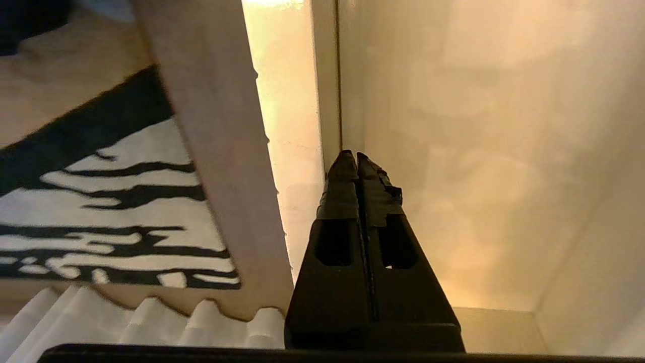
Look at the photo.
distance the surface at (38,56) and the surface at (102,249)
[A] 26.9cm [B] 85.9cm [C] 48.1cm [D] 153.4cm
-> C
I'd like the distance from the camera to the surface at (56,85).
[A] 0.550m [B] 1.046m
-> A
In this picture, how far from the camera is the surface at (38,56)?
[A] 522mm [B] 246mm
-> A
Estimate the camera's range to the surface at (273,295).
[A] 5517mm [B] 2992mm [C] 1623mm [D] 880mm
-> D
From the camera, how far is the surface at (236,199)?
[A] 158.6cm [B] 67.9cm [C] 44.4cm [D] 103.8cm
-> B
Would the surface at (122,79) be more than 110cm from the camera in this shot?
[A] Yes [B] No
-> B
